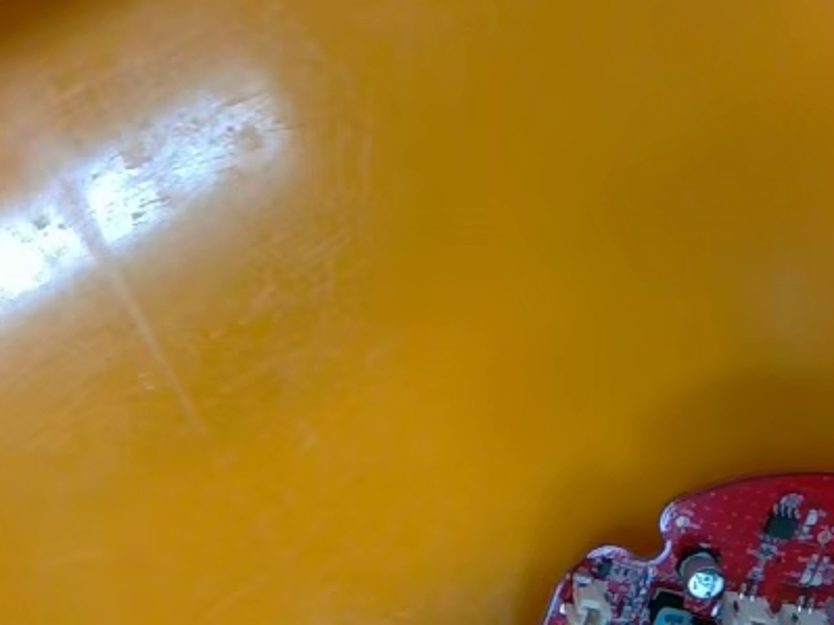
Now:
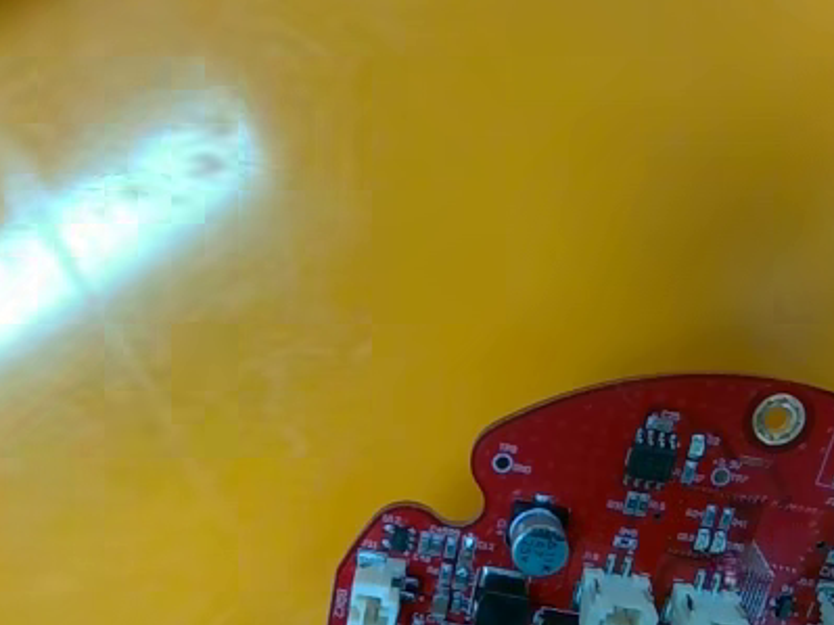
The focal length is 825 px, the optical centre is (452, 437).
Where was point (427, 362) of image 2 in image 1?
[432, 369]
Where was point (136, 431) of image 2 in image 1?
[159, 420]
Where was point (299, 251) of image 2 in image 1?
[318, 261]
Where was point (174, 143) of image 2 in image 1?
[206, 154]
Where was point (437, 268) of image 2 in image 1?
[446, 282]
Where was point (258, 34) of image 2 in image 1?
[288, 57]
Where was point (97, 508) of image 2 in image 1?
[120, 489]
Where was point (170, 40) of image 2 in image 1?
[206, 59]
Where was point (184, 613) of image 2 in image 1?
[197, 588]
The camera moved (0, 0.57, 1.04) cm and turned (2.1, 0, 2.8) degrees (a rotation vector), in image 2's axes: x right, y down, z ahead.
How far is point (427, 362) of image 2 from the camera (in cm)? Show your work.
Same point in image 1: (432, 369)
Lens distortion: small
Corrected for the turn = (432, 369) rotated by (-2.1, 0, -2.8) degrees = (429, 400)
Shift in y = 400 − 362 = 38 px
Pixels from centre = 400 − 437 = -37 px
Depth = (focal length × move down − pixels from centre × move ahead) ÷ shift = (825 × 0.57 − (-37) × 1.04) ÷ 38 = (470.25 − (-38.48)) ÷ 38 = 508.73 ÷ 38 = 13.4 cm
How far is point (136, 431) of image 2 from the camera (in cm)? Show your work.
Same point in image 1: (159, 420)
Lens distortion: small
Corrected for the turn = (159, 420) rotated by (-2.1, 0, -2.8) degrees = (159, 465)
Shift in y = 465 − 431 = 34 px
Pixels from centre = 465 − 437 = 28 px
Depth = (focal length × move down − pixels from centre × move ahead) ÷ shift = (825 × 0.57 − 28 × 1.04) ÷ 34 = (470.25 − 29.12) ÷ 34 = 441.13 ÷ 34 = 13.0 cm
